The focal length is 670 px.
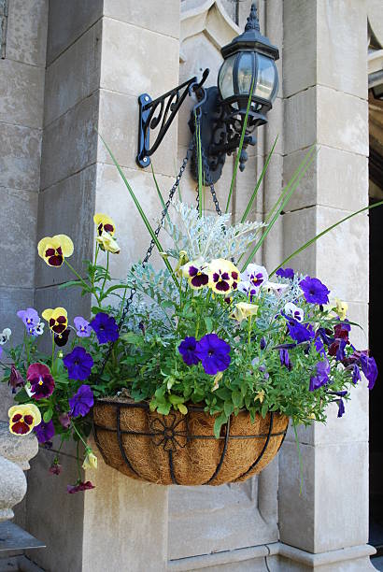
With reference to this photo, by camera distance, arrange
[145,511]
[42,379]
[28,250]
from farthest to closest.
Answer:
1. [28,250]
2. [145,511]
3. [42,379]

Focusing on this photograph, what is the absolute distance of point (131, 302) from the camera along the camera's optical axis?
1730 millimetres

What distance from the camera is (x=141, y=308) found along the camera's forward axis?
1.76 metres

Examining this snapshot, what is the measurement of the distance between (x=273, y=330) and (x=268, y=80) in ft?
3.56

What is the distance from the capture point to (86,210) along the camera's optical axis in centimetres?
206

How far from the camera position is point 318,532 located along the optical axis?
2490 mm

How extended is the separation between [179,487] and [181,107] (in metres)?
1.43

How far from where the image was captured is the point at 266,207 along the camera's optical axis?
2.77 m

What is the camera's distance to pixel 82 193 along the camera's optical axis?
2084 mm

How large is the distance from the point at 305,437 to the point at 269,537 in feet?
1.44

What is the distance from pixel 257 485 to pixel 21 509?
0.93 meters

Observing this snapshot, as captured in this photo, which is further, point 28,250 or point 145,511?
point 28,250

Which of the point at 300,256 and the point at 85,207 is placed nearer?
the point at 85,207

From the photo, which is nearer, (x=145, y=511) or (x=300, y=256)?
(x=145, y=511)

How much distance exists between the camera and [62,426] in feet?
5.75

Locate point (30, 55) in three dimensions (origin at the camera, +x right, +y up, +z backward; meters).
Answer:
(-0.58, 0.83, -2.42)

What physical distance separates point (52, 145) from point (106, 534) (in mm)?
1299

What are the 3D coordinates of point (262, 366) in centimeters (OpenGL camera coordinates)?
(16, -18, -150)

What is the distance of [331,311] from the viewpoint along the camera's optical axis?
1752 millimetres

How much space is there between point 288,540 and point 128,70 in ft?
6.00

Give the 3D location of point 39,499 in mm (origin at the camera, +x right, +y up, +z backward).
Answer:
(-497, -700, -2195)

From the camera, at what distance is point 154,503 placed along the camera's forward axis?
6.68 feet

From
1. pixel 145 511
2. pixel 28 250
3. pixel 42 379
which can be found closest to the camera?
pixel 42 379
